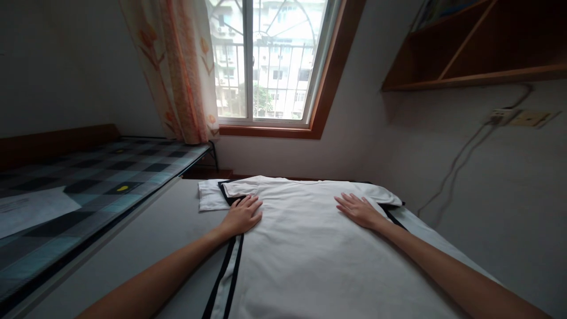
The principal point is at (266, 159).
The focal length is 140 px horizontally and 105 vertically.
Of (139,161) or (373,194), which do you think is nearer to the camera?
(373,194)

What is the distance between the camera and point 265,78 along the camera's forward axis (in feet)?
21.110

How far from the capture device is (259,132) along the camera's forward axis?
1207 mm

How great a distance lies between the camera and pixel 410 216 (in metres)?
0.421

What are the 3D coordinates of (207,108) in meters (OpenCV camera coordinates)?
(-0.459, -0.524, 1.086)

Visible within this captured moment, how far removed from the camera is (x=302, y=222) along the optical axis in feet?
1.280

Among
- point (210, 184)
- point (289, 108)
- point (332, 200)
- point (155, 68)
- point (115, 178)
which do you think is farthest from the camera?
point (289, 108)

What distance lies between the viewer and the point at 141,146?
1135 mm

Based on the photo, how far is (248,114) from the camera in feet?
3.965

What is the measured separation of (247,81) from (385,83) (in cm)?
92.9

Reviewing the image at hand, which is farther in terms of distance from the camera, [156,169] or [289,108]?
[289,108]

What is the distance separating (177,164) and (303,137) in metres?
0.983

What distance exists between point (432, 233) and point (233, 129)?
1.243 meters

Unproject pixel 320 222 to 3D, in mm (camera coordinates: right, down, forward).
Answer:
(152, 234, 395)

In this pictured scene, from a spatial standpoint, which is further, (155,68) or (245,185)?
(155,68)

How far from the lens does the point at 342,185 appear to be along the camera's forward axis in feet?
1.855

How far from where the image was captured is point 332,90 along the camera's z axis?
993 millimetres

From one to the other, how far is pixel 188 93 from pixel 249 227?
42.66 inches

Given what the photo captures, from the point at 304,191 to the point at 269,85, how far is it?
7.534 metres

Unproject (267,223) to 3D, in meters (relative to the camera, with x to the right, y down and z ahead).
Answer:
(0.002, 0.231, 0.382)

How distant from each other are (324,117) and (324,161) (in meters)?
0.517

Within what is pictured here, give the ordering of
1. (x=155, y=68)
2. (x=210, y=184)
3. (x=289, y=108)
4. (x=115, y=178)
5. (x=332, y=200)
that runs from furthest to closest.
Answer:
1. (x=289, y=108)
2. (x=155, y=68)
3. (x=115, y=178)
4. (x=210, y=184)
5. (x=332, y=200)

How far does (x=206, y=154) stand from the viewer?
3.809ft
